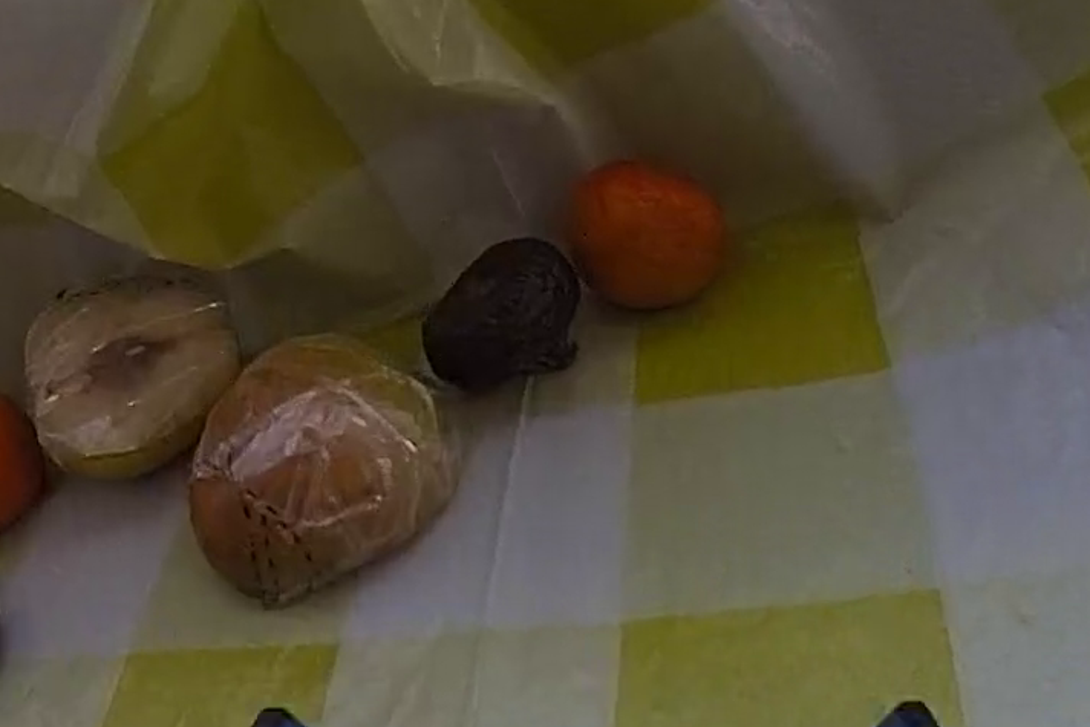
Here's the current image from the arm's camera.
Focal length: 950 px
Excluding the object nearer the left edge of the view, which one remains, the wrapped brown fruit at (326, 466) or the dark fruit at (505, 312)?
The dark fruit

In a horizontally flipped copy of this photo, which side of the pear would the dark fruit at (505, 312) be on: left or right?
Left

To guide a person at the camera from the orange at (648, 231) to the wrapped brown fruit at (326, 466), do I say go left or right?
Left

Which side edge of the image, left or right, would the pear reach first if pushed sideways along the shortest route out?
Left

